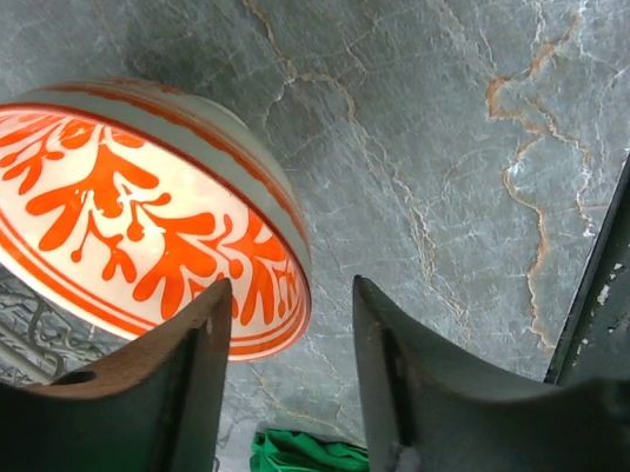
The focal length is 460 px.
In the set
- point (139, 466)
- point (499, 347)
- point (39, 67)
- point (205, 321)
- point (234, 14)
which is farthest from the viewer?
point (499, 347)

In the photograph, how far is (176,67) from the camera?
152 mm

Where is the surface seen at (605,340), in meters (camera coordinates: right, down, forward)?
(0.130, 0.047, 0.210)

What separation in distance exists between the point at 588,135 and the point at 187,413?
0.133 m

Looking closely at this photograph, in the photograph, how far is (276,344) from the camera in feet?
0.520

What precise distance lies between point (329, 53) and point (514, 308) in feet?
0.464

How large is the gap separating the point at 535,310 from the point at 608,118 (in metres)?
0.100

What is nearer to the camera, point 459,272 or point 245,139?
point 245,139

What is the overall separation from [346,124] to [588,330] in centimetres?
14.6

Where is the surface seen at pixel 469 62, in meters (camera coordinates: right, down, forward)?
(0.043, -0.049, 0.130)

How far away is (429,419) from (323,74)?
0.358 feet

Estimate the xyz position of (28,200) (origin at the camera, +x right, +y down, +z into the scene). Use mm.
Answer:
(-99, -12, 155)

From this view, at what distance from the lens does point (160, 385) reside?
7.2 centimetres

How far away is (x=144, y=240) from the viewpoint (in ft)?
0.615

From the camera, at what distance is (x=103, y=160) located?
0.541 feet

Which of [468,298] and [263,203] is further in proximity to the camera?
[468,298]

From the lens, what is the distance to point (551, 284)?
0.191 m

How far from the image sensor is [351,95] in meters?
0.146

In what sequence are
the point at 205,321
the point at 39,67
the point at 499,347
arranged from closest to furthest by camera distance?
the point at 205,321
the point at 39,67
the point at 499,347

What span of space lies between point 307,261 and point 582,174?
9.4 centimetres

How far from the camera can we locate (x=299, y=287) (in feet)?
0.444

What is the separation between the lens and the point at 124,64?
0.156 meters

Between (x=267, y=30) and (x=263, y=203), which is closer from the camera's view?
(x=263, y=203)
